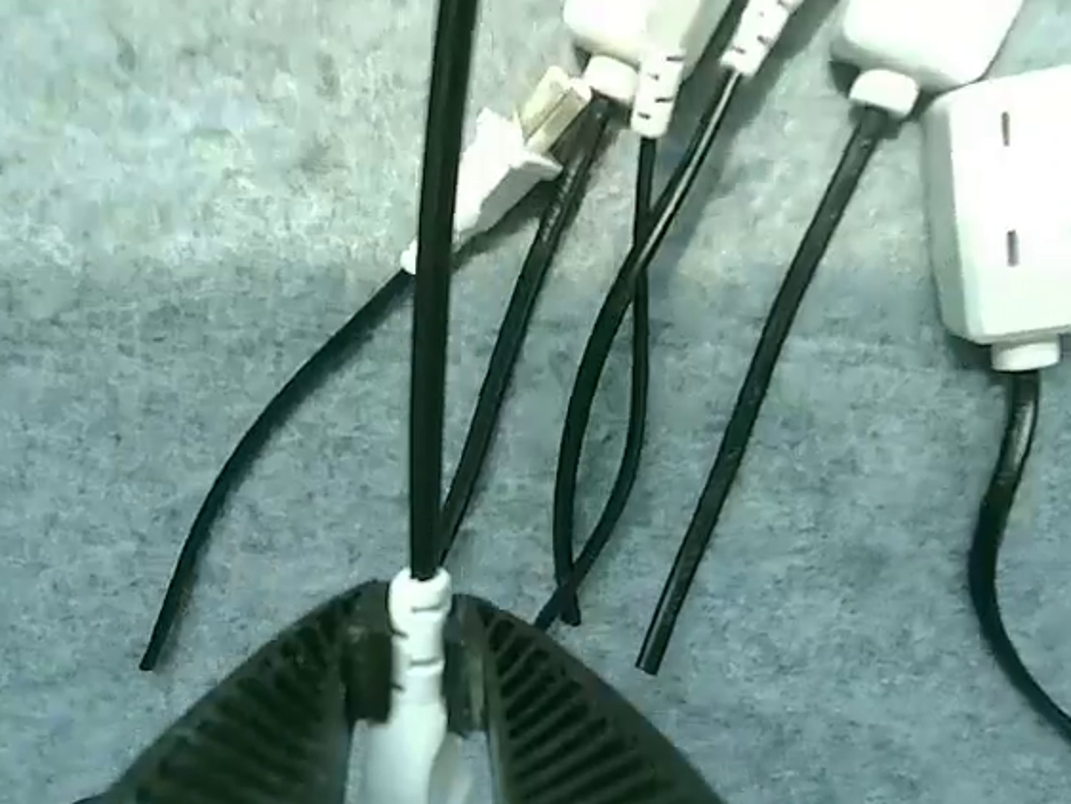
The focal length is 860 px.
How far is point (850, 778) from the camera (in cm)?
21.0
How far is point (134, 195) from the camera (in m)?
0.201
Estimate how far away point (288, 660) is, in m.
0.108
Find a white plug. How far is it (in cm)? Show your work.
Location: (1001, 132)
Opposite edges: (997, 80), (997, 368)
Span in the image = 368 - 80 = 288 px
Physical span ≈ 5.6 cm
Depth = focal length × physical span / span in the image = 860 × 5.6 / 288 = 16.7 cm
